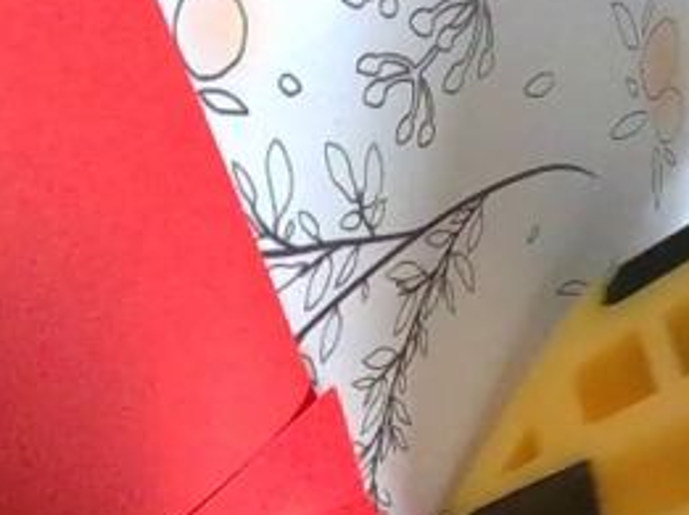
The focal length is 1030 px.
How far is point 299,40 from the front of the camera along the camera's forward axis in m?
0.105

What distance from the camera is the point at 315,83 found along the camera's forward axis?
108 mm

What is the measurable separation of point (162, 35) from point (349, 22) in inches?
1.02

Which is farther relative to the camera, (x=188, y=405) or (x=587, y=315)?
(x=587, y=315)

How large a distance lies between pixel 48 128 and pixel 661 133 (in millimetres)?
116

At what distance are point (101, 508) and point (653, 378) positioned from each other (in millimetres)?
70

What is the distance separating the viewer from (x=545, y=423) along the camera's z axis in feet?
0.434

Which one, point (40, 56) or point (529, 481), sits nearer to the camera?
point (40, 56)

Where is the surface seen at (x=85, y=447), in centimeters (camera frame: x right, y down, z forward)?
(-2.3, 1.7, 8.9)

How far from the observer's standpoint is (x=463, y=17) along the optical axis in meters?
0.126

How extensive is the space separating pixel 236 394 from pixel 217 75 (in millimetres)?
31

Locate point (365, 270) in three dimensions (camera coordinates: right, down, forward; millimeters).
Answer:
(2, 2, 118)

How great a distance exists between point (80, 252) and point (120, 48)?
0.018 m

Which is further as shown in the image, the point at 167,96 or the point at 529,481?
the point at 529,481

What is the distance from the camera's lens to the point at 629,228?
0.553 ft

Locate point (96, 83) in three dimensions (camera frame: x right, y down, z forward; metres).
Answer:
(-0.021, -0.015, 0.086)

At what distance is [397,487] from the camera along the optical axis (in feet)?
0.423

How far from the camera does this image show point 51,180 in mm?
83

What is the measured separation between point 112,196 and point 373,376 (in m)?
0.045

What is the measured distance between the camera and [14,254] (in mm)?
81

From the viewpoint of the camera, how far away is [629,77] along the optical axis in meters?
0.161
